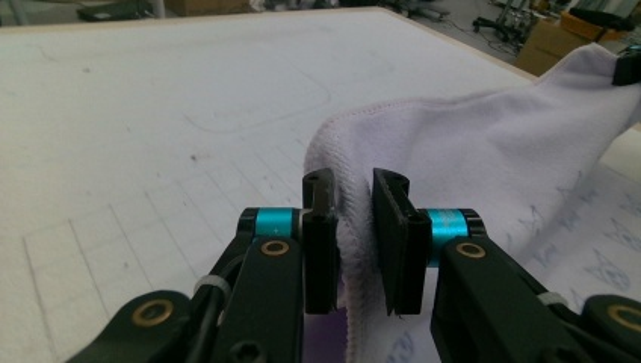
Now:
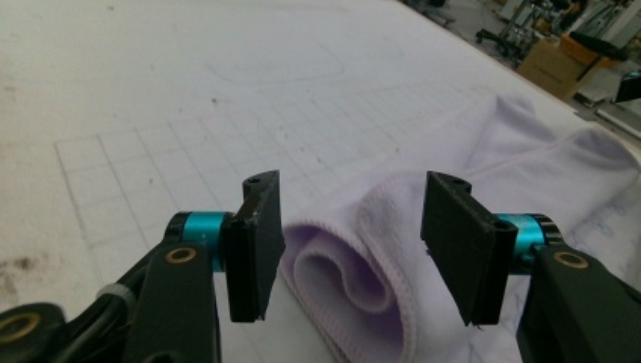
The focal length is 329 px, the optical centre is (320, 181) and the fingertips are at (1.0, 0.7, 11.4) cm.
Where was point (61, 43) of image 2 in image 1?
[34, 118]
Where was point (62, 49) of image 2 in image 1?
[35, 125]
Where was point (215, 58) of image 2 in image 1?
[194, 108]
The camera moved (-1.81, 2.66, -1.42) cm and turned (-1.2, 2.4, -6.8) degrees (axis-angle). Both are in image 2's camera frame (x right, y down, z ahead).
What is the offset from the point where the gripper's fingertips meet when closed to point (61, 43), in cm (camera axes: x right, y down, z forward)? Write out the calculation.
Same point in image 1: (34, 118)
Lens distortion: small
Corrected for the turn = (34, 118) rotated by (1.2, -2.4, 6.8) degrees = (18, 72)
Disparity in x = 18 − 61 = -43 px
Pixels from centre = 18 − 320 = -302 px
Depth = (focal length × move right − pixels from centre × move ahead) / disparity = (329 × (-1.81) − (-302) × (-1.42)) / (-43) = (-595.49 − 428.84) / (-43) = -1024.33 / (-43) = 23.8 cm
Right of the camera ≈ -19.0 cm
Down from the camera ≈ -10.1 cm
From the fingertips = (right, down, depth) − fingertips = (-19.0, -10.1, 23.8) − (1.0, 0.7, 11.4) = (-20.0, -10.8, 12.4) cm
Would closing now pinch that exact spot? no
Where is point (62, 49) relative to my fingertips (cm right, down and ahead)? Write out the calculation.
Same point in image 1: (35, 125)
Lens distortion: small
Corrected for the turn = (35, 125) rotated by (1.2, -2.4, 6.8) degrees = (18, 80)
Disparity in x = 18 − 62 = -44 px
Pixels from centre = 18 − 320 = -302 px
Depth = (focal length × move right − pixels from centre × move ahead) / disparity = (329 × (-1.81) − (-302) × (-1.42)) / (-44) = (-595.49 − 428.84) / (-44) = -1024.33 / (-44) = 23.3 cm
Right of the camera ≈ -18.5 cm
Down from the camera ≈ -9.4 cm
From the fingertips = (right, down, depth) − fingertips = (-18.5, -9.4, 23.3) − (1.0, 0.7, 11.4) = (-19.5, -10.1, 11.9) cm
Would closing now pinch that exact spot? no
